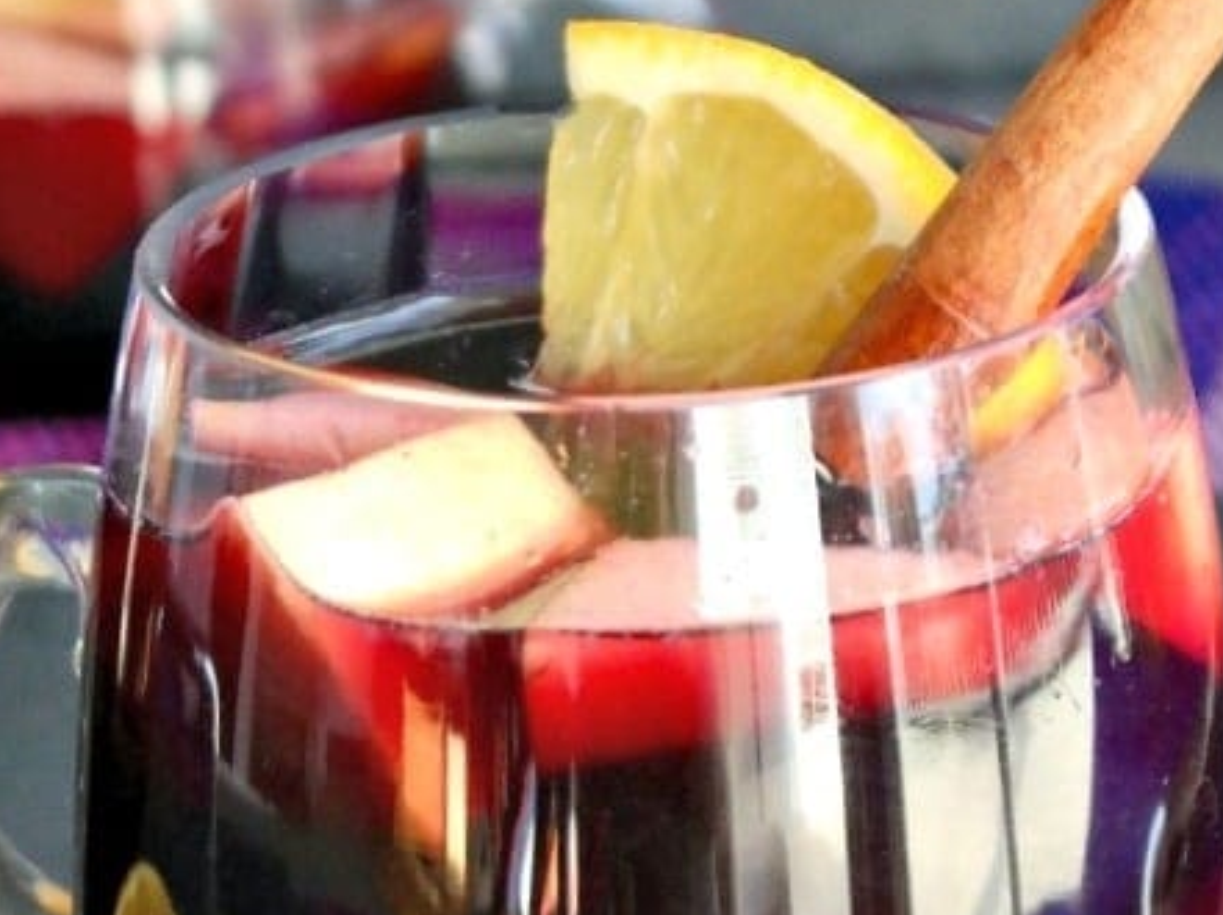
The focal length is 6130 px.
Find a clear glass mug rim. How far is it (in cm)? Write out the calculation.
Pixel: (650, 403)
Edges: (131, 275), (1119, 300)
Size in the image = sqrt((1119 - 131)^2 + (300 - 275)^2) = 988 px
True size ≈ 7.4 cm
Depth = focal length * true size / size in the image = 6130 * 7.4 / 988 = 45.9 cm
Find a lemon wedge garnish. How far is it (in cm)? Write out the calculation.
Pixel: (714, 209)
Edges: (542, 289), (908, 126)
Size in the image = sqrt((908 - 542)^2 + (289 - 126)^2) = 401 px
True size ≈ 3.1 cm
Depth = focal length * true size / size in the image = 6130 * 3.1 / 401 = 47.4 cm
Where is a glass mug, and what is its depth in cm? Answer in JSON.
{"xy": [589, 797], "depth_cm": 43.9}
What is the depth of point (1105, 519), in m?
0.455
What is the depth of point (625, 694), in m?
0.437
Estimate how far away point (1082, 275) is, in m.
0.473
